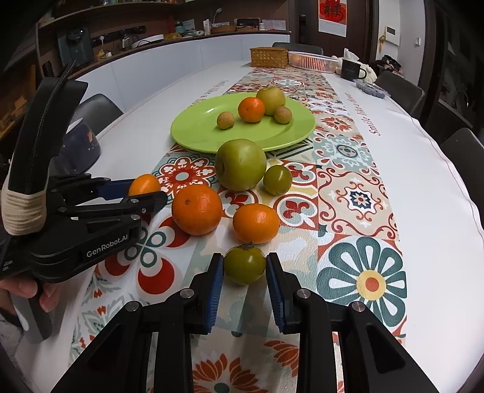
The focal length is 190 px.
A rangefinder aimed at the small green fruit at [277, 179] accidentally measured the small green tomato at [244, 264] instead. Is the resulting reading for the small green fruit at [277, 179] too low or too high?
Too low.

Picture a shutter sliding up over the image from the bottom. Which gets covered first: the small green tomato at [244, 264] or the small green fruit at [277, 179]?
The small green tomato.

